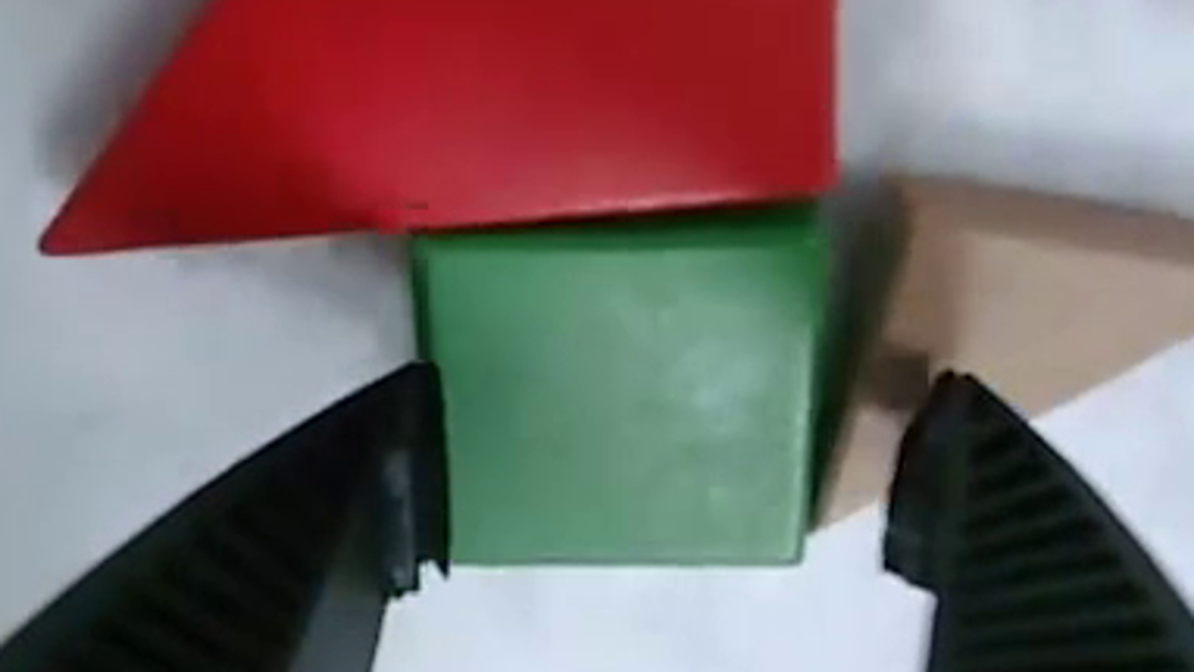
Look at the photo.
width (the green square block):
3 cm
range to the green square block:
12 cm
